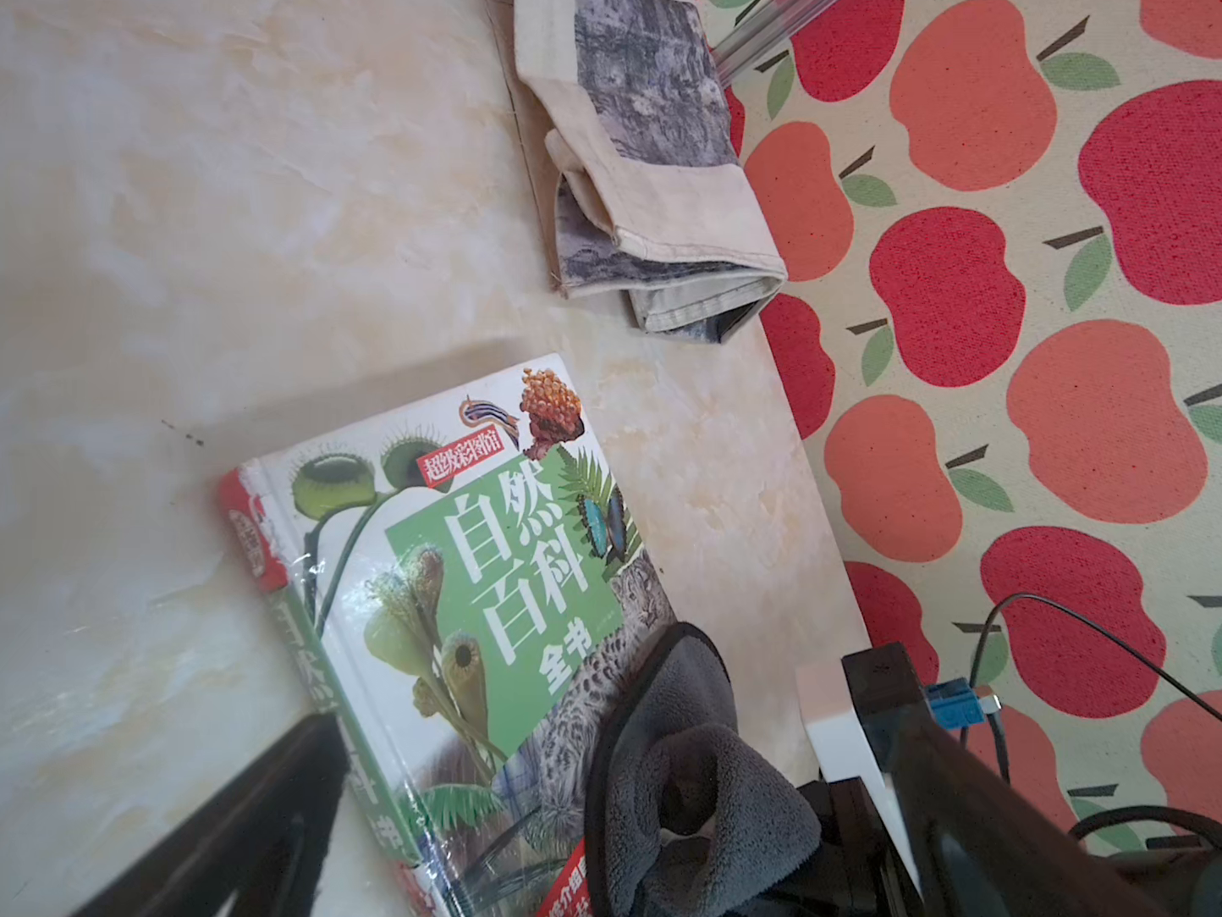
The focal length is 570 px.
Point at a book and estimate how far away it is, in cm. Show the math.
Position in the image: (438, 535)
Edges: (382, 414), (581, 853)
Apparent size = sqrt((581 - 382)^2 + (853 - 414)^2) = 482 px
Physical size ≈ 19.2 cm
Distance = focal length * physical size / apparent size = 570 * 19.2 / 482 = 22.7 cm
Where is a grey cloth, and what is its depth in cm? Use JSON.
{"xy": [704, 828], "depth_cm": 24.2}
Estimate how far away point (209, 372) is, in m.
0.214
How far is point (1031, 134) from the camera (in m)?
0.572
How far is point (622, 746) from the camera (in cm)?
26.4
